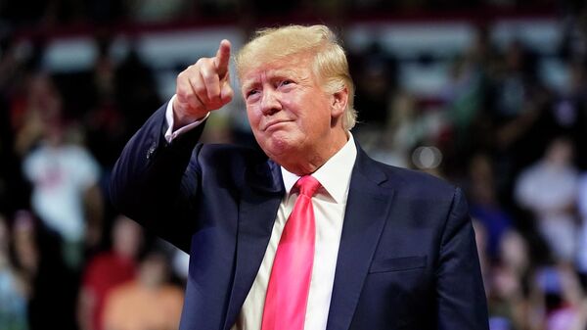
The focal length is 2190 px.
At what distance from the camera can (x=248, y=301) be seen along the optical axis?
5.06 meters

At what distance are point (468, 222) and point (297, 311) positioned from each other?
51cm

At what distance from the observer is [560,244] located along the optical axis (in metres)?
14.8

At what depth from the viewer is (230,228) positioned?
201 inches

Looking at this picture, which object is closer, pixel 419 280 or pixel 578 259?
pixel 419 280

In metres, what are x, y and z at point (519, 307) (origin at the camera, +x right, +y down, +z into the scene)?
(1.36, 0.86, 13.12)

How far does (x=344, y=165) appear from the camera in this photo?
533 cm

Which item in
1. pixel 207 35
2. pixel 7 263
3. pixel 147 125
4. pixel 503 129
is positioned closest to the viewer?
pixel 147 125

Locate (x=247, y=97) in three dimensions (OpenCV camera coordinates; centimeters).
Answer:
(-11, -16, 509)

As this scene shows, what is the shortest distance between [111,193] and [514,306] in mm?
8227

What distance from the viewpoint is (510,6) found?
63.8 feet

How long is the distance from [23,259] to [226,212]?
352 inches

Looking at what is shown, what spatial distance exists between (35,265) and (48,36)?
24.8ft

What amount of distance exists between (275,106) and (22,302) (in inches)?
345

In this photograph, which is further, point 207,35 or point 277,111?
point 207,35

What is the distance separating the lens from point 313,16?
2006cm

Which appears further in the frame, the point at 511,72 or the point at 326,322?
the point at 511,72

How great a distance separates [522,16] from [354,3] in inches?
73.6

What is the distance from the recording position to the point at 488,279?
13297mm

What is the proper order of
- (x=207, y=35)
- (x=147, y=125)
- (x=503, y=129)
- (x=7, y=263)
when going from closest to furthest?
(x=147, y=125) → (x=7, y=263) → (x=503, y=129) → (x=207, y=35)

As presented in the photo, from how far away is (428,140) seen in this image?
621 inches

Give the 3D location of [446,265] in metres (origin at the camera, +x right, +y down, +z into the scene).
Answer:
(0.35, 0.23, 5.02)

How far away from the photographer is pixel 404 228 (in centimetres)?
508
